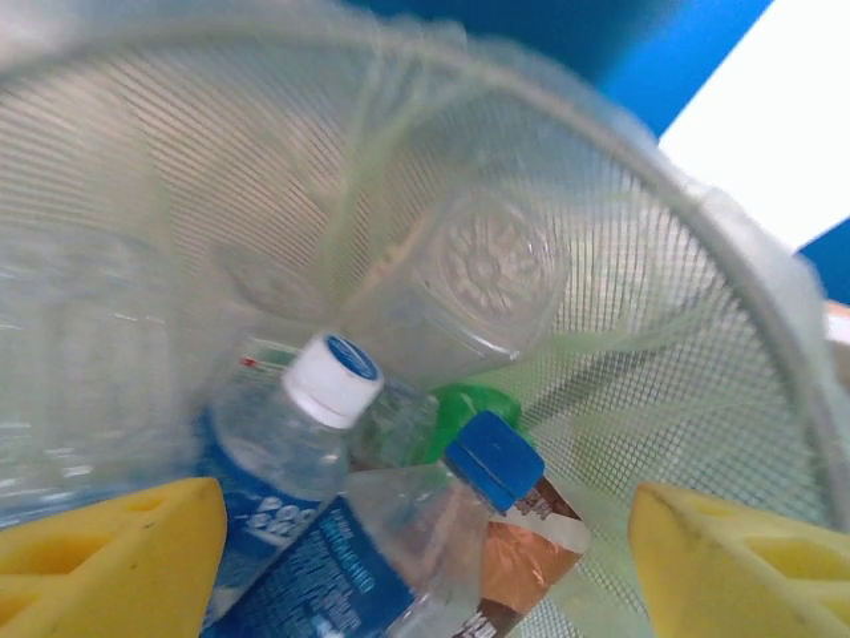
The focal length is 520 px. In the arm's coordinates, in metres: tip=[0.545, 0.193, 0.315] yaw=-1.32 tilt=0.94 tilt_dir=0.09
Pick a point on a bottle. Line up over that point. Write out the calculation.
Bottle: pixel (275, 455)
Where the gripper would land: (377, 533)
Error right in the image ≈ -0.033 m
Error up in the image ≈ 0.024 m
Image right, in the arm's axes = (cos(yaw), sin(yaw)) = (cos(-1.32), sin(-1.32)) = (0.248, -0.969)
Image up, in the arm's axes = (-sin(yaw), cos(yaw)) = (0.969, 0.248)
Move = error right * image right + error up * image up = -0.033 * (0.248, -0.969) + 0.024 * (0.969, 0.248) = (0.015, 0.038) m
Target = tip + move = (0.545, 0.193) + (0.015, 0.038) = (0.560, 0.231) m
Distance to move = sqrt(0.015^2 + 0.038^2) = 0.041 m
Lined up to begin with (within 0.02 m)? 0.041 >= 0.02, so no
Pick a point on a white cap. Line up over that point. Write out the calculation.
White cap: pixel (332, 382)
Where the gripper would land: (377, 533)
Error right in the image ≈ -0.017 m
Error up in the image ≈ 0.047 m
Image right, in the arm's axes = (cos(yaw), sin(yaw)) = (cos(-1.32), sin(-1.32)) = (0.248, -0.969)
Image up, in the arm's axes = (-sin(yaw), cos(yaw)) = (0.969, 0.248)
Move = error right * image right + error up * image up = -0.017 * (0.248, -0.969) + 0.047 * (0.969, 0.248) = (0.041, 0.028) m
Target = tip + move = (0.545, 0.193) + (0.041, 0.028) = (0.586, 0.221) m
Distance to move = sqrt(0.041^2 + 0.028^2) = 0.050 m
Lined up to begin with (within 0.02 m)? 0.050 >= 0.02, so no
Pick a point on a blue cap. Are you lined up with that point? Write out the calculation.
Blue cap: pixel (488, 452)
Where the gripper would land: (377, 533)
Error right in the image ≈ 0.036 m
Error up in the image ≈ 0.026 m
Image right, in the arm's axes = (cos(yaw), sin(yaw)) = (cos(-1.32), sin(-1.32)) = (0.248, -0.969)
Image up, in the arm's axes = (-sin(yaw), cos(yaw)) = (0.969, 0.248)
Move = error right * image right + error up * image up = 0.036 * (0.248, -0.969) + 0.026 * (0.969, 0.248) = (0.034, -0.028) m
Target = tip + move = (0.545, 0.193) + (0.034, -0.028) = (0.579, 0.165) m
Distance to move = sqrt(0.034^2 + (-0.028)^2) = 0.044 m
Lined up (within 0.02 m)? 0.044 >= 0.02, so no
